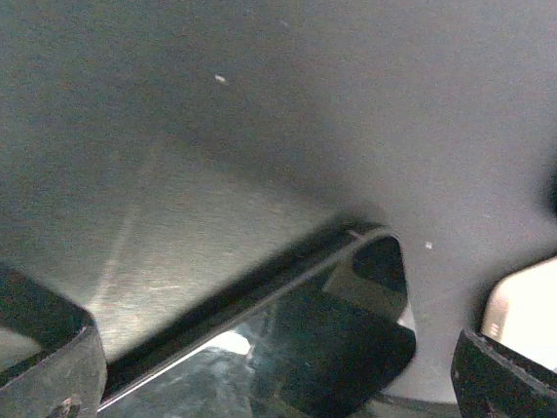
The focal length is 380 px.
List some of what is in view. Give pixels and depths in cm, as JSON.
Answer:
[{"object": "phone", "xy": [275, 394], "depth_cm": 12.4}]

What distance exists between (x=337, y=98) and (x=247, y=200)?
0.122ft

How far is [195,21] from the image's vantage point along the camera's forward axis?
0.271 feet

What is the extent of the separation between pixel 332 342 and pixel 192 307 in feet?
0.186

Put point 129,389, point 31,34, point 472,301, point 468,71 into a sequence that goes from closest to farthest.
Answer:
point 31,34 < point 129,389 < point 468,71 < point 472,301

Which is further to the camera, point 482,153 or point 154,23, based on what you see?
point 482,153

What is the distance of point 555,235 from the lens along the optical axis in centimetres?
20.2

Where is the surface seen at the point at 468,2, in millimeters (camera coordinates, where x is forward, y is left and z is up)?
(120, -59, 64)

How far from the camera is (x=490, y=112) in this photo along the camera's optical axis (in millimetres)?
142

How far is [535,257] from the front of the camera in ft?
0.651

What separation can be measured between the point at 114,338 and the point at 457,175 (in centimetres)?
12.7

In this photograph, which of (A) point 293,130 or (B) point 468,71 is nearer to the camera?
(A) point 293,130

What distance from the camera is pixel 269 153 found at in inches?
3.99

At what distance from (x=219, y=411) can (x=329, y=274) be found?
0.054 metres

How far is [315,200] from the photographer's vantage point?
0.114m

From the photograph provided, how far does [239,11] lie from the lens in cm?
8.6

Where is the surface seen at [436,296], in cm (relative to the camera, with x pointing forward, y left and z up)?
(16.3, -6.8, -3.8)

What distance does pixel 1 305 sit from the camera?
8.0 cm
